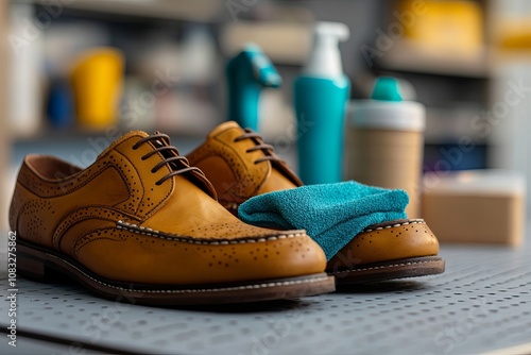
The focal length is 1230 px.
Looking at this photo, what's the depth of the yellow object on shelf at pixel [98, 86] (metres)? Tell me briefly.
2.51 m, roughly.
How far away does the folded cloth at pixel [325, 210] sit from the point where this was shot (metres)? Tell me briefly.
About 1.10 m.
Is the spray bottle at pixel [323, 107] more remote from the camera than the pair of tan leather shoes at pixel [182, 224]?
yes
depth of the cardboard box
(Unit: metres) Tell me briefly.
Roughly 1.48 m from the viewpoint.
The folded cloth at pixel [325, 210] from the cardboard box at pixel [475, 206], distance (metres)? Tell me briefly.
roughly 0.43 m
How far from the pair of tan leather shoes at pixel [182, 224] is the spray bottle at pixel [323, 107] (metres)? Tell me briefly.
Somewhere around 0.41 m.
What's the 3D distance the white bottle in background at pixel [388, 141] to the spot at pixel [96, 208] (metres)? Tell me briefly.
Just about 0.44 m.
